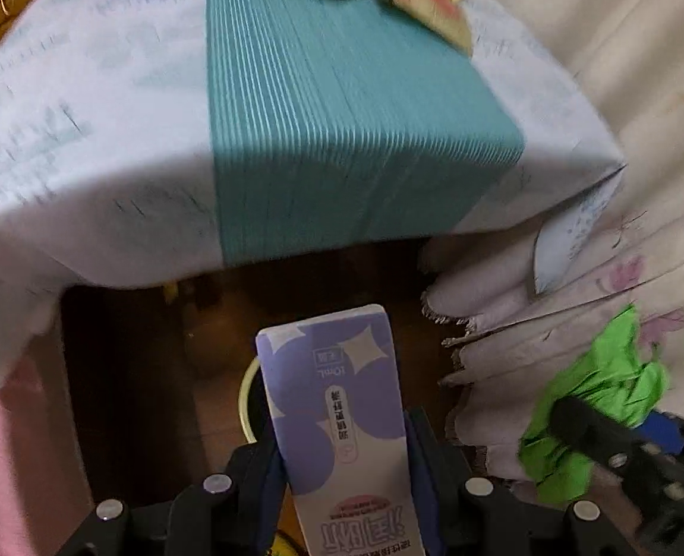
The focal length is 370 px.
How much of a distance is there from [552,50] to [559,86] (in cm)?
14.5

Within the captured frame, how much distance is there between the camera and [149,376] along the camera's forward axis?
2.282ft

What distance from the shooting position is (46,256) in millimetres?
194

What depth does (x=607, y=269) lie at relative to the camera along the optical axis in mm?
396

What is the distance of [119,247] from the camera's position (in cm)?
21.9

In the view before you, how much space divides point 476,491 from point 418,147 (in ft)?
0.683

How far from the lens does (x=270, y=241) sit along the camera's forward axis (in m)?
0.283

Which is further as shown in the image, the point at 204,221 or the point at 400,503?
the point at 204,221

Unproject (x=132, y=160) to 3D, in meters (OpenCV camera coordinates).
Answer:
(-0.114, -0.068, 0.171)

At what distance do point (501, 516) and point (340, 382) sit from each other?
0.170 feet

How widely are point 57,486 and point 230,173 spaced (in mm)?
406

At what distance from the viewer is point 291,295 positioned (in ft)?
2.737

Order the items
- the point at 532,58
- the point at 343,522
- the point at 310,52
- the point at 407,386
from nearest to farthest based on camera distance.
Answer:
the point at 343,522 < the point at 310,52 < the point at 532,58 < the point at 407,386

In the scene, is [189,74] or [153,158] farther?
[189,74]

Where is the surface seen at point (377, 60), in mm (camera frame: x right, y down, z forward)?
(27, -169, 247)

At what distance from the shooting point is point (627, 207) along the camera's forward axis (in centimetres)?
35.9

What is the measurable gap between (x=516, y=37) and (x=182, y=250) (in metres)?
0.454

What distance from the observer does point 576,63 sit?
36.6cm

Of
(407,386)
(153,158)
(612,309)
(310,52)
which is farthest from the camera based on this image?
(407,386)

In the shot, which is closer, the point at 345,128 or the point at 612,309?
the point at 345,128

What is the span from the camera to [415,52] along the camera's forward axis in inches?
10.45

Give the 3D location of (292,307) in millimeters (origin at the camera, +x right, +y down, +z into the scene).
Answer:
(-113, 67, 824)

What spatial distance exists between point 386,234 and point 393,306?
1.828ft
